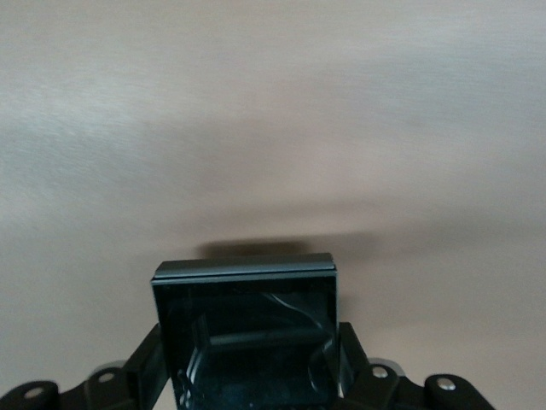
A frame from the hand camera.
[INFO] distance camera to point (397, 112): 13.6 centimeters.
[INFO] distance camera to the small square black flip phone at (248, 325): 13.0 centimeters.
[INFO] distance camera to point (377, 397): 9.4 centimeters.
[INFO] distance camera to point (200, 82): 13.3 centimeters.
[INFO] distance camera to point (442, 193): 14.6 centimeters.
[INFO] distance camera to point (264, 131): 13.8 centimeters.
